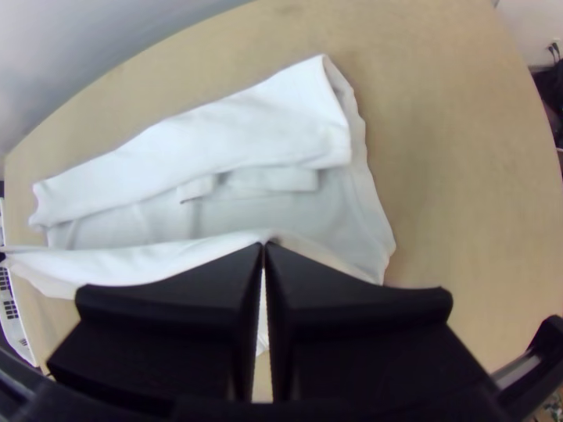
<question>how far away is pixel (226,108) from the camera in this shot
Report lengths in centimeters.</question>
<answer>25.9 cm</answer>
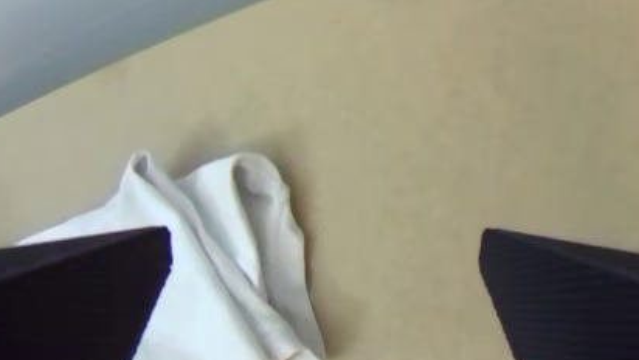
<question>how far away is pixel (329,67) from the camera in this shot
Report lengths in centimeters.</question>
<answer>43.5 cm</answer>
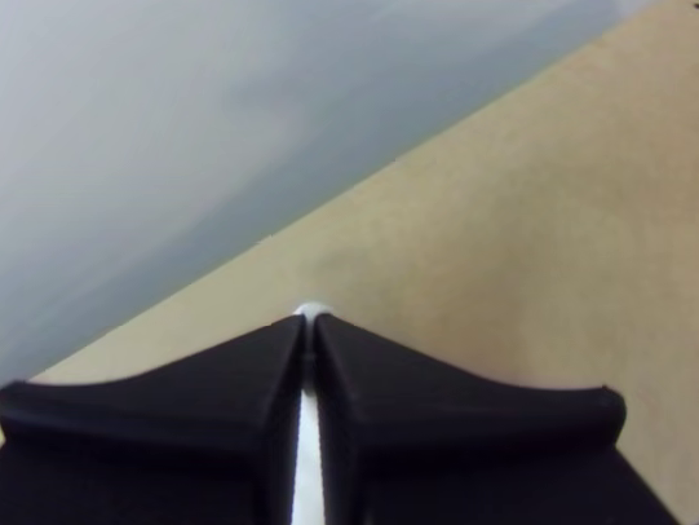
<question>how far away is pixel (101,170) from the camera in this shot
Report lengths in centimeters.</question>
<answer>31.5 cm</answer>
